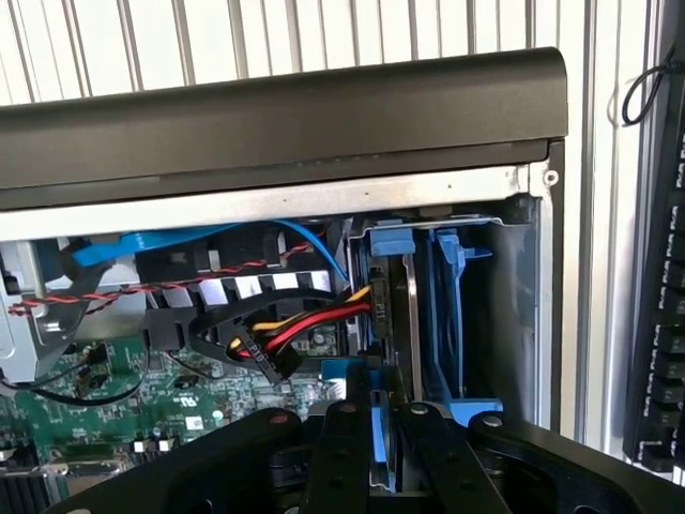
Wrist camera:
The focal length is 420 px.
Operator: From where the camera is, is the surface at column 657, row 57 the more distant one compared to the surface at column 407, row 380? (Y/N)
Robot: Y.
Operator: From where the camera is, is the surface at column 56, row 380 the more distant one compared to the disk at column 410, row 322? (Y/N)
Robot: Y.
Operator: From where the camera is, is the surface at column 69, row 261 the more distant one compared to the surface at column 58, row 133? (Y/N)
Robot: Y.
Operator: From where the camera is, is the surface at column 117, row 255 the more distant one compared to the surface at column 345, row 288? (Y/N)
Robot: N.
